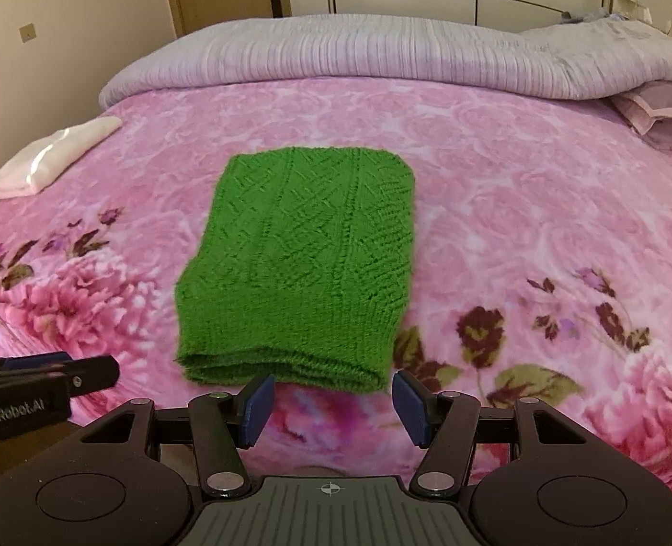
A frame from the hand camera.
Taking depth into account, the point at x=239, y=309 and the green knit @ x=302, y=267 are 2 inches apart.
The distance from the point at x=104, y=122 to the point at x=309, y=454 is 34 inches.
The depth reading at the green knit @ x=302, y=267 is 10 inches.
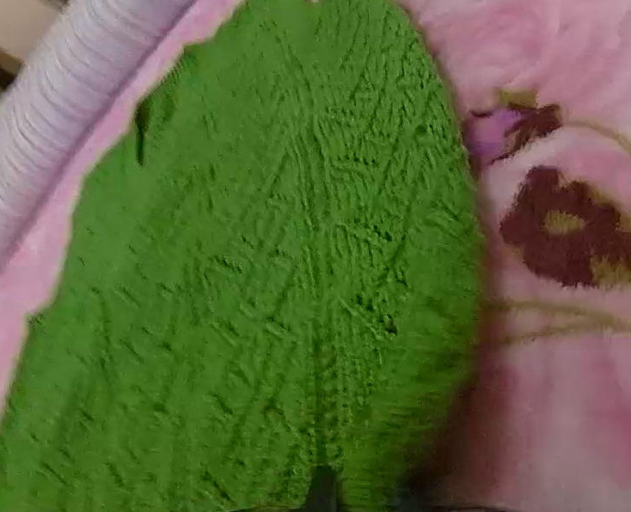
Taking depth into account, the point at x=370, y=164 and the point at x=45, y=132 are 27 inches apart.
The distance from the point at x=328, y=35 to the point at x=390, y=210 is 6 inches.
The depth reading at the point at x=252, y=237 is 11 inches.
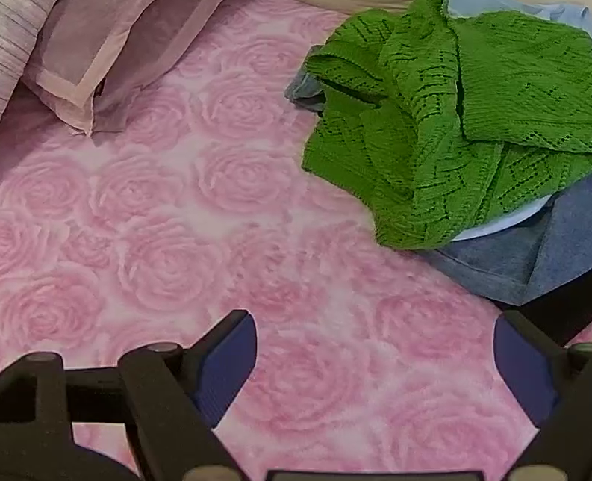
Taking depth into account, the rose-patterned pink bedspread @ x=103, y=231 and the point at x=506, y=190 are 18 inches apart.
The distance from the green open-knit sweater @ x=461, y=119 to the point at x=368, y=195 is 6 inches.
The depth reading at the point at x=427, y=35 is 23 inches.
